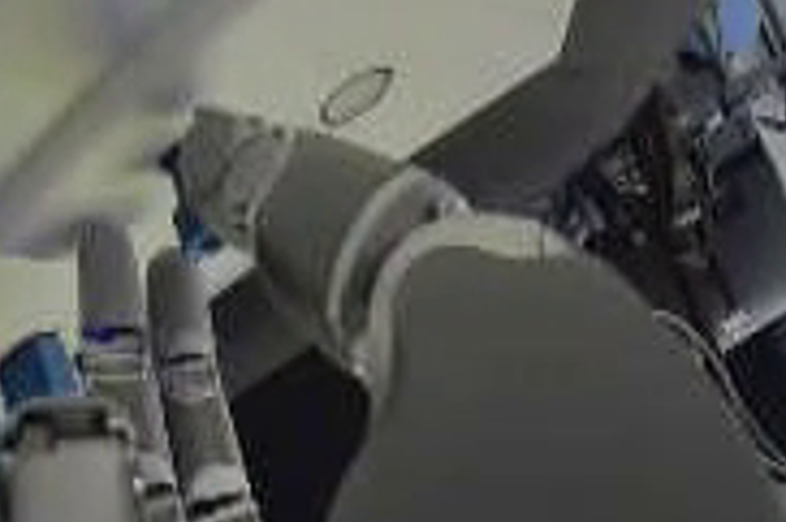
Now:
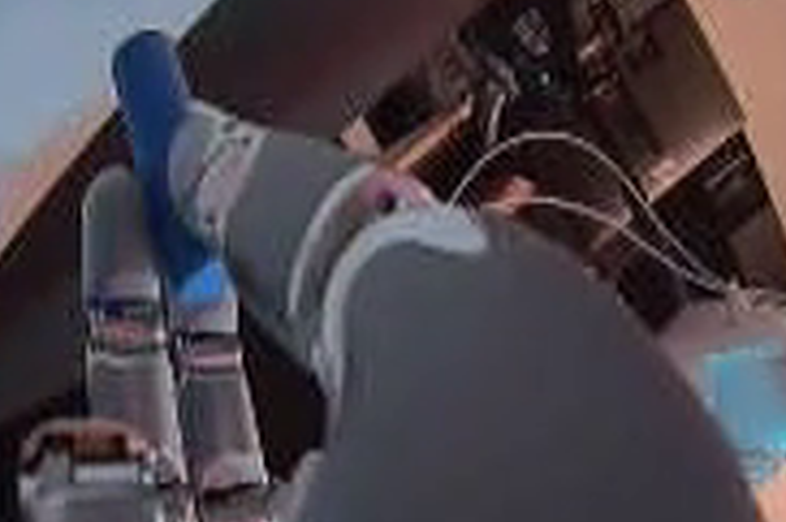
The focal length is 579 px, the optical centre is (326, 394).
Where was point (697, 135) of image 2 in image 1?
[771, 291]
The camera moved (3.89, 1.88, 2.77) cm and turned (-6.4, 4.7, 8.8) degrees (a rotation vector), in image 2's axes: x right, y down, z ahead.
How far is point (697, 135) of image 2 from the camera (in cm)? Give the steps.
In image 1: (771, 291)
Lens distortion: too large to triangulate
Estimated depth ≈ 122.0 cm
